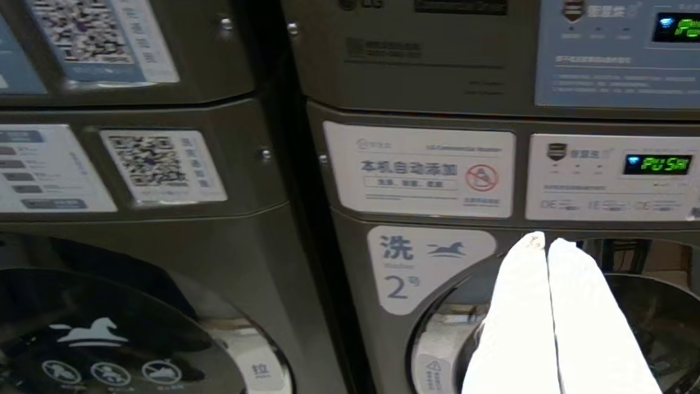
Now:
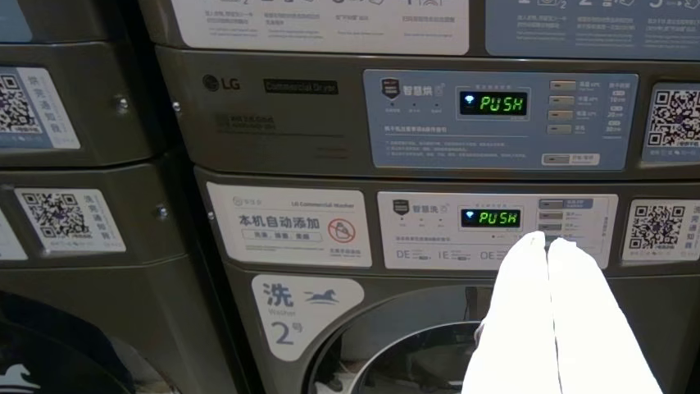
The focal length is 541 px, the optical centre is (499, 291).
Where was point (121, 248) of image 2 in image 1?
[221, 197]
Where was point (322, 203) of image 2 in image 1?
[464, 146]
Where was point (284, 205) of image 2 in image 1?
[418, 149]
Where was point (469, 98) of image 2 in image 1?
[666, 21]
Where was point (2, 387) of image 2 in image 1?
[87, 341]
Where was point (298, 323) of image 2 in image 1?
[416, 277]
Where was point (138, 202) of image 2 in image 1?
[240, 144]
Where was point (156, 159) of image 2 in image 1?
[258, 92]
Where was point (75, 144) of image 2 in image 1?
[173, 77]
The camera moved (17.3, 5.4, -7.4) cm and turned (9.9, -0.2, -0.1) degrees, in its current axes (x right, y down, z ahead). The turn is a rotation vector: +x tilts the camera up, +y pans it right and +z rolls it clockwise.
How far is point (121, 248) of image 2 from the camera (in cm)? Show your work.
In image 1: (221, 197)
Lens distortion: small
Without the rotation = (221, 197) rotated by (-9.9, 0.2, 0.1) degrees = (228, 291)
Disparity in x = 228 - 121 = 107 px
Pixels from centre = 228 - 499 = -271 px
Depth = (focal length × move right - pixels from centre × move ahead) / disparity = (541 × 17.3 - (-271) × (-7.4)) / 107 = (9359.3 - 2005.4) / 107 = 7353.9 / 107 = 68.7 cm
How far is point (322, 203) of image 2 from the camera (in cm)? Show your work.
In image 1: (464, 146)
Lens distortion: small
Without the rotation = (464, 146) rotated by (-9.9, 0.2, 0.1) degrees = (467, 243)
Disparity in x = 467 - 322 = 145 px
Pixels from centre = 467 - 499 = -32 px
Depth = (focal length × move right - pixels from centre × move ahead) / disparity = (541 × 17.3 - (-32) × (-7.4)) / 145 = (9359.3 - 236.8) / 145 = 9122.5 / 145 = 62.9 cm
